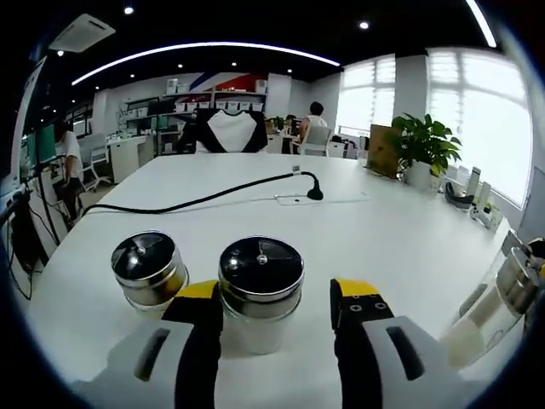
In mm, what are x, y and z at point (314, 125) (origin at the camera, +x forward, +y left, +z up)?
(2332, -506, 1081)

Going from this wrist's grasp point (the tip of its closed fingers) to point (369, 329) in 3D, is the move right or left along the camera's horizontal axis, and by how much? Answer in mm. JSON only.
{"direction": "right", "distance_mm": 37}

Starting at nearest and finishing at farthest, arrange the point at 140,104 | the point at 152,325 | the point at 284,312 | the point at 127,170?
the point at 152,325 → the point at 284,312 → the point at 127,170 → the point at 140,104

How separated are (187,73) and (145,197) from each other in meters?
5.368

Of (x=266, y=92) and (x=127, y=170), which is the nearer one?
(x=127, y=170)

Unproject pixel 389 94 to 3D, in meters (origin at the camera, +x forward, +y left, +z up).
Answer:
(2.191, -1.882, 1.836)

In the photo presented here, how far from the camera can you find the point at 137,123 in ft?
11.090

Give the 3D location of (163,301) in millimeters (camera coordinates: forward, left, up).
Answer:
(68, 60, -52)

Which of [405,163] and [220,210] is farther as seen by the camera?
[405,163]

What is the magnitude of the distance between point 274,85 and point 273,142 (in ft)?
9.441

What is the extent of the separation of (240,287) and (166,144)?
195.25 inches

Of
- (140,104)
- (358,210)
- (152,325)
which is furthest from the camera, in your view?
(140,104)

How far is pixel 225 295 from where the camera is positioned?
78 mm

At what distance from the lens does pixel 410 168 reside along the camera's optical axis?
656 millimetres

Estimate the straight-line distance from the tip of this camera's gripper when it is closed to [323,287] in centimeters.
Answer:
7.9

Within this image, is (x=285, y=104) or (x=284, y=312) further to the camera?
(x=285, y=104)

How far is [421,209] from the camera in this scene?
0.416 meters

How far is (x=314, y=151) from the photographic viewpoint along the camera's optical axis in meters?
2.513

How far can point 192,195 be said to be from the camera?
13.79 inches

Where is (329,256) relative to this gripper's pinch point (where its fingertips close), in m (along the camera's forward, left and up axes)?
(0.094, -0.069, -0.020)

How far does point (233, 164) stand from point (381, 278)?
0.597 m

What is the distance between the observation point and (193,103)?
12.627ft

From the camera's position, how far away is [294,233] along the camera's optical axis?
0.263m

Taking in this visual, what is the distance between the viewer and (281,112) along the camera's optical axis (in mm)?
4560

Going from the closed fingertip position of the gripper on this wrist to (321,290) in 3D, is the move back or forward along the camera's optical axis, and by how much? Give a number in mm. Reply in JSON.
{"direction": "forward", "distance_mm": 43}

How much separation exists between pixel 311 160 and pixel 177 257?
0.841m

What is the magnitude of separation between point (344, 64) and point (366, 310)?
4.542 meters
